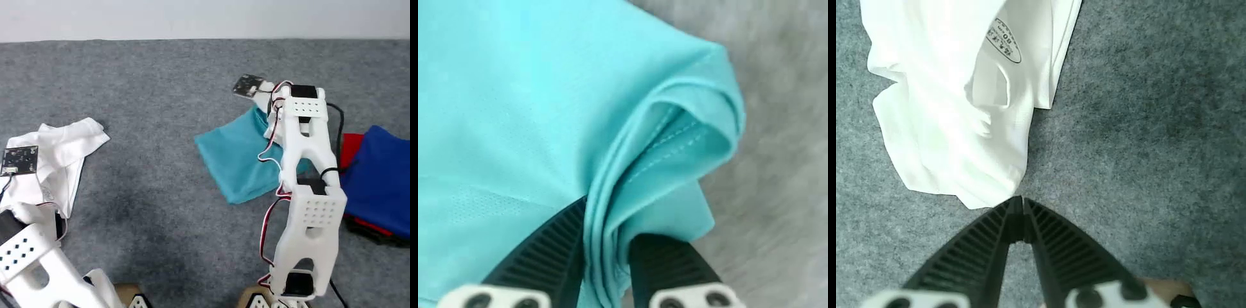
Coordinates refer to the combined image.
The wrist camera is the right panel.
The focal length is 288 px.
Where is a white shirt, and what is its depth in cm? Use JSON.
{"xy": [951, 103], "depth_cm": 14.6}
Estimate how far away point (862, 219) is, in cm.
23.1
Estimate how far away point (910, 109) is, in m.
0.166
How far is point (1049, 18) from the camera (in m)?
0.183
